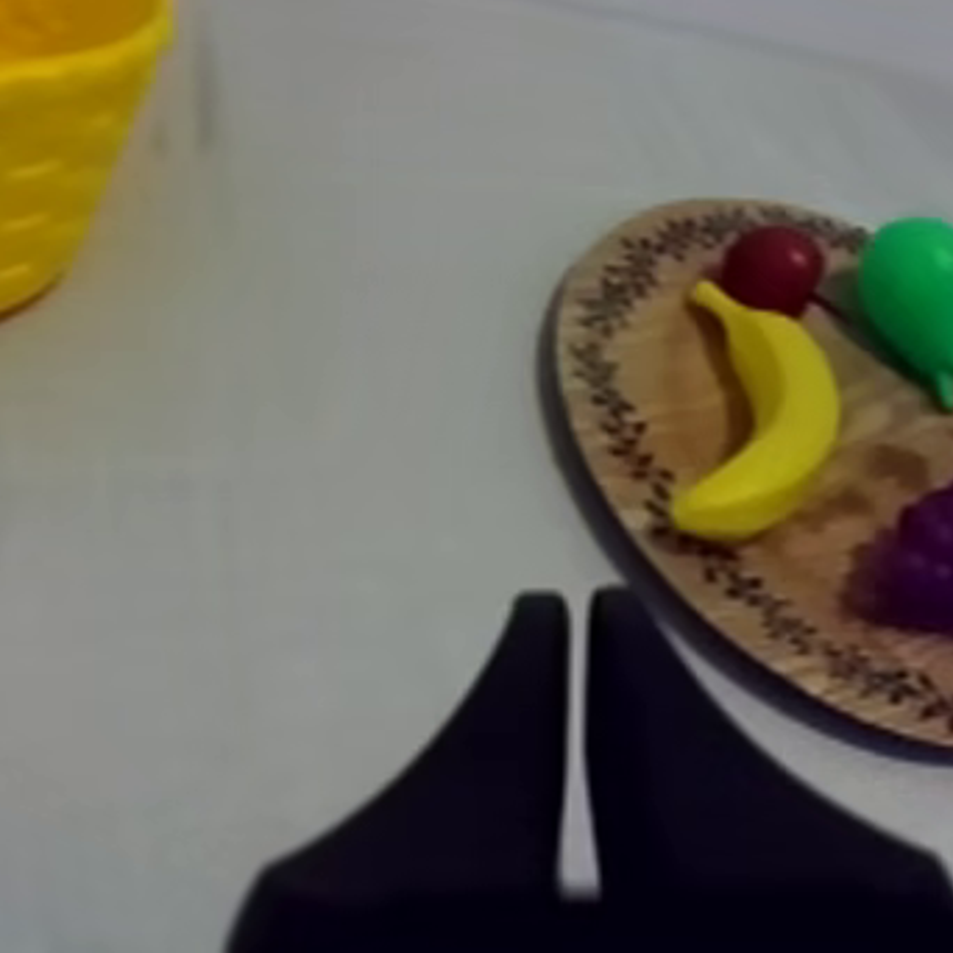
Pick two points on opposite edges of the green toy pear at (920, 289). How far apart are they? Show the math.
Physical span ≈ 8.4 cm
Edge pixels: (920, 218), (920, 380)
Span in pixels = 380 - 218 = 162 px
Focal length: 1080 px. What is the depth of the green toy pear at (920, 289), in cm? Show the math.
Distance = focal length · physical span / span in pixels = 1080 · 8.4 / 162 = 56.0 cm
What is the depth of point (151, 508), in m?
0.357
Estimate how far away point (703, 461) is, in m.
0.443
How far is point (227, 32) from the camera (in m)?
0.584
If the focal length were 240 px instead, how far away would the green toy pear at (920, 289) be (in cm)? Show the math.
Distance = focal length · physical span / span in pixels = 240 · 8.4 / 162 = 12.4 cm
